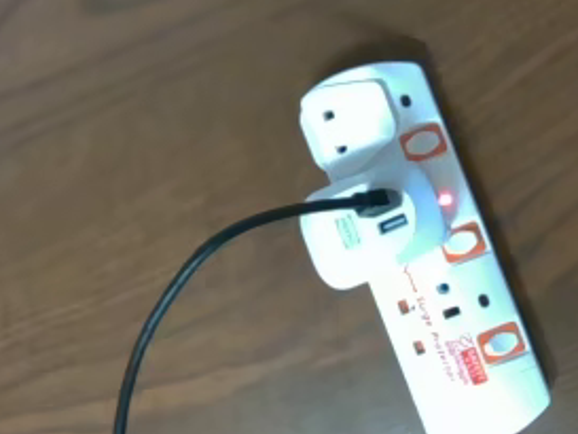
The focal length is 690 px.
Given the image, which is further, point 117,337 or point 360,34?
point 117,337

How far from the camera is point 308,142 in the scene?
36.8 centimetres

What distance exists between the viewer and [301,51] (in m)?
0.403

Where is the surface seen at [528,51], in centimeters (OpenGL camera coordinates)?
(12.7, 8.7, -36.0)

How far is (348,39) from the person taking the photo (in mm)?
393

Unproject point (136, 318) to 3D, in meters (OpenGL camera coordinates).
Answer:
(-0.094, -0.064, -0.437)

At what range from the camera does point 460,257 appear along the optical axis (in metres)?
0.345

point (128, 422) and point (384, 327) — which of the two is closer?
point (384, 327)

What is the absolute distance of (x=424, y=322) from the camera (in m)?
0.346

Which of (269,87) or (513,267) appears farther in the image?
(269,87)

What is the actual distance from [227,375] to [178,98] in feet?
0.558

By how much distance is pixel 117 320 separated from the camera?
44.2 cm

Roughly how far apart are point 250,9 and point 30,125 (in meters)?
0.166

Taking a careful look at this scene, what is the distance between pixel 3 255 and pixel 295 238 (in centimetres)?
20.6

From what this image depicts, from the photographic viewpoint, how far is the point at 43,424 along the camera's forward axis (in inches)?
18.12

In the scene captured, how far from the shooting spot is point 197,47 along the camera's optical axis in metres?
0.426

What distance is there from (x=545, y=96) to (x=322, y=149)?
12.0cm

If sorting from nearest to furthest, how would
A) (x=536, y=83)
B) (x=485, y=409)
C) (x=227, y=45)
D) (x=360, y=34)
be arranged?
(x=485, y=409) < (x=536, y=83) < (x=360, y=34) < (x=227, y=45)

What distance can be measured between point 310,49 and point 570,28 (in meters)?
0.142

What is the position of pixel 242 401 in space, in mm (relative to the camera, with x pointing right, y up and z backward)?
(-27, -111, -411)

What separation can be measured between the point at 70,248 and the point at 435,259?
240mm

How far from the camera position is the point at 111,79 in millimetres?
447

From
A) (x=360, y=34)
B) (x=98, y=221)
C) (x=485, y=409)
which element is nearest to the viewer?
(x=485, y=409)
